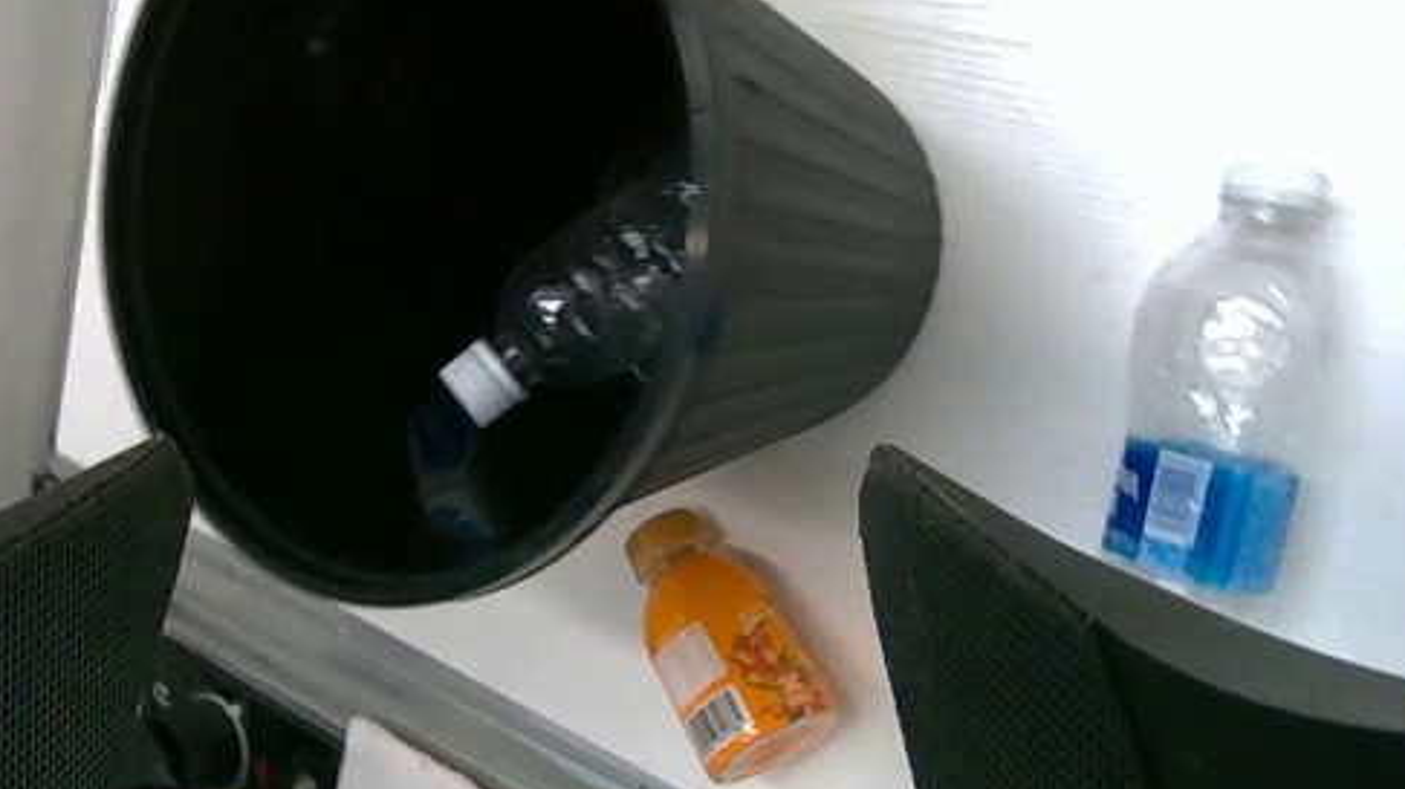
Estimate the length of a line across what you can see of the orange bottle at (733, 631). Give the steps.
True size ≈ 5.9 cm
Edges: (658, 669), (777, 610)
Size in the image = √((777 − 658)² + (669 − 610)²) = 133 px
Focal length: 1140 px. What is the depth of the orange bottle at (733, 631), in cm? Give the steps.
Depth = focal length × true size / size in the image = 1140 × 5.9 / 133 = 50.6 cm
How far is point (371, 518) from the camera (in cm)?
38.4
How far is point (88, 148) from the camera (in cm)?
89.3
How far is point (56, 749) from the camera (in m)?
0.11
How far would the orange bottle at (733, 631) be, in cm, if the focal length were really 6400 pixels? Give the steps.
Depth = focal length × true size / size in the image = 6400 × 5.9 / 133 = 283.9 cm
